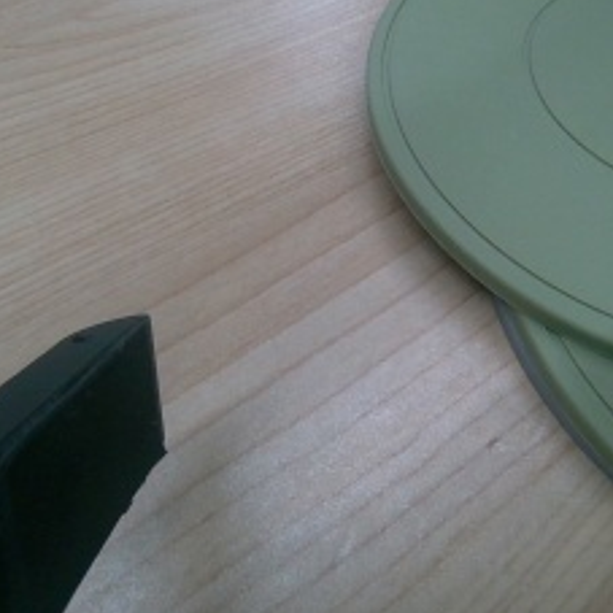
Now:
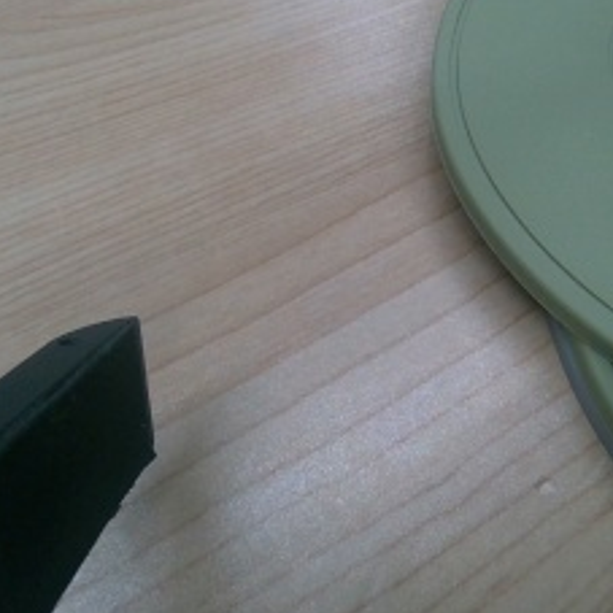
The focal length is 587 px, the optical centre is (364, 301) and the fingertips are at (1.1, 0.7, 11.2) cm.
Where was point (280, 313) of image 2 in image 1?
[247, 308]
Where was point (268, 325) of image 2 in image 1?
[237, 319]
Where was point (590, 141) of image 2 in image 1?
[517, 137]
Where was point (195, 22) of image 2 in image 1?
[153, 46]
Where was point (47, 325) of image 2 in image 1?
[27, 332]
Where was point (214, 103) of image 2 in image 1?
[175, 120]
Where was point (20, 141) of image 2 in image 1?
out of view
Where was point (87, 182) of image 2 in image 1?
[58, 198]
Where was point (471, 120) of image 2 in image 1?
[411, 123]
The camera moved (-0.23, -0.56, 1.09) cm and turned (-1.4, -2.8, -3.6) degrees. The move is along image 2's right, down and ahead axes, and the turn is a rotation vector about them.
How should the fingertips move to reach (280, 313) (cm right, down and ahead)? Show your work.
Same point in image 1: (247, 308)
Lens distortion: small
Corrected for the turn = (247, 308) rotated by (1.4, 2.8, 3.6) degrees = (277, 287)
Disparity in y = 287 − 313 = -26 px
Pixels from centre = 287 − 301 = -14 px
Depth = (focal length × move down − pixels from centre × move ahead) / disparity = (587 × (-0.56) − (-14) × 1.09) / (-26) = (-328.72 − (-15.26)) / (-26) = -313.46 / (-26) = 12.1 cm
Right of the camera = (x − centre x) × depth / focal length = (280 − 364) × 12.1 / 587 = -1.7 cm
Down from the camera = (y − centre y) × depth / focal length = (313 − 301) × 12.1 / 587 = 0.2 cm
Offset = (right, down, depth) − fingertips = (-1.7, 0.2, 12.1) − (1.1, 0.7, 11.2) = (-2.8, -0.5, 0.9) cm
Between the fingers? maybe
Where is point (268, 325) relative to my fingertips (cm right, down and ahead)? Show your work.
Same point in image 1: (237, 319)
Lens distortion: small
Corrected for the turn = (237, 319) rotated by (1.4, 2.8, 3.6) degrees = (266, 298)
Disparity in y = 298 − 325 = -27 px
Pixels from centre = 298 − 301 = -3 px
Depth = (focal length × move down − pixels from centre × move ahead) / disparity = (587 × (-0.56) − (-3) × 1.09) / (-27) = (-328.72 − (-3.27)) / (-27) = -325.45 / (-27) = 12.1 cm
Right of the camera = (x − centre x) × depth / focal length = (268 − 364) × 12.1 / 587 = -2.0 cm
Down from the camera = (y − centre y) × depth / focal length = (325 − 301) × 12.1 / 587 = 0.5 cm
Offset = (right, down, depth) − fingertips = (-2.0, 0.5, 12.1) − (1.1, 0.7, 11.2) = (-3.1, -0.2, 0.9) cm
Between the fingers? maybe
